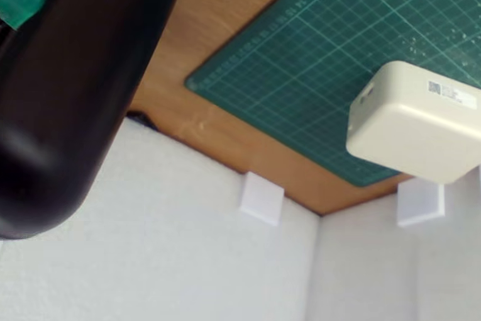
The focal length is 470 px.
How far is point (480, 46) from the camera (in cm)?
45.5
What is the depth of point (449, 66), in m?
0.481
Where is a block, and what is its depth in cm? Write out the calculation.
Pixel: (261, 193)
Edges: (253, 216), (270, 181)
Apparent span = √((270 − 253)² + (216 − 181)²) = 39 px
Actual span ≈ 6.3 cm
Distance from the camera = focal length × actual span ÷ apparent span = 470 × 6.3 ÷ 39 = 75.9 cm
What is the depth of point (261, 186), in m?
0.743
